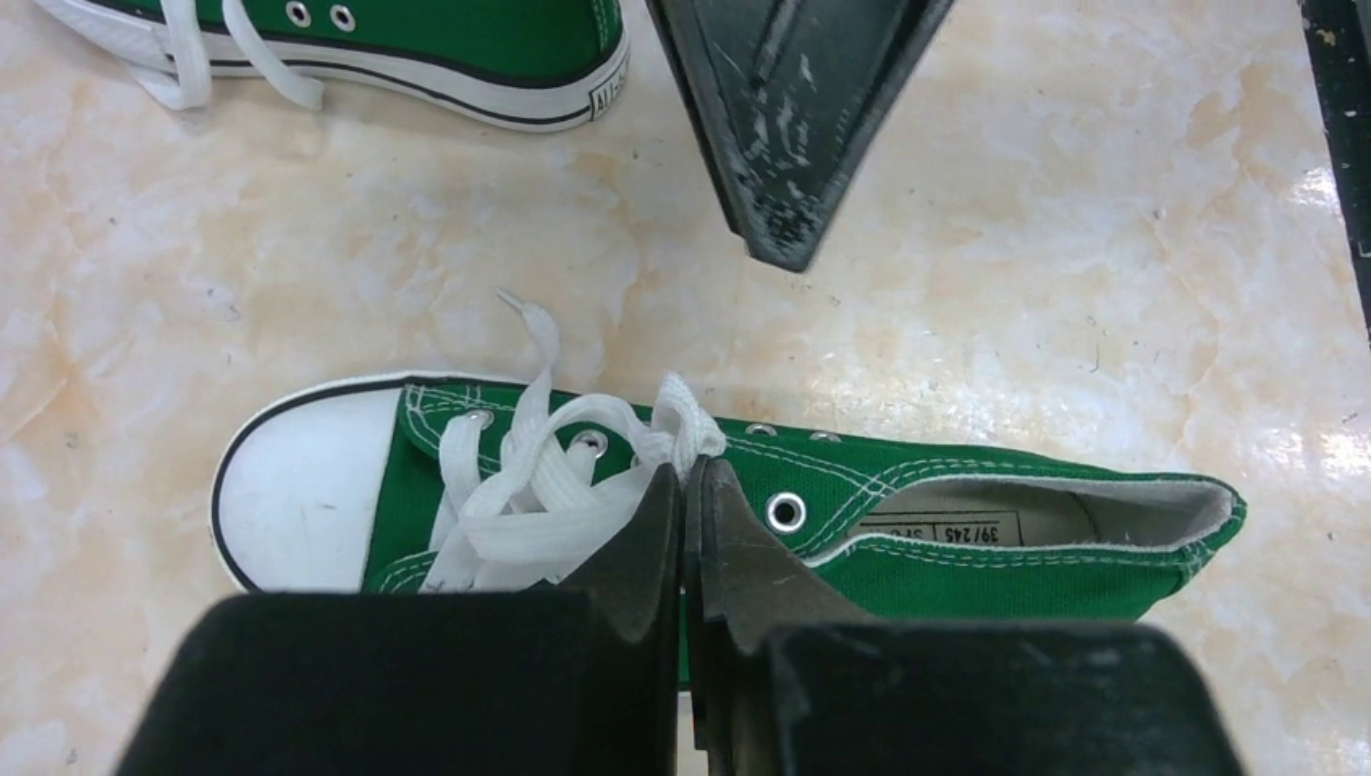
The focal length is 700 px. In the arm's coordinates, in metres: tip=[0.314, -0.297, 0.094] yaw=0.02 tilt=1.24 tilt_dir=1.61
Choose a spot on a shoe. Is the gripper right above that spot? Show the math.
Shoe: pixel (511, 60)
Spot straight below the gripper: (715, 538)
Offset right in the image ≈ -0.068 m
Offset up in the image ≈ 0.158 m
Image right, in the arm's axes = (cos(yaw), sin(yaw)) = (cos(0.02), sin(0.02)) = (1.000, 0.020)
Image up, in the arm's axes = (-sin(yaw), cos(yaw)) = (-0.020, 1.000)
Move = offset right · image right + offset up · image up = -0.068 · (1.000, 0.020) + 0.158 · (-0.020, 1.000) = (-0.071, 0.157) m
New position = tip + move = (0.314, -0.297) + (-0.071, 0.157) = (0.243, -0.140) m
Length of the move = √((-0.071)² + 0.157²) = 0.172 m
Lined up (within 0.02 m)? 0.172 ≥ 0.02, so no
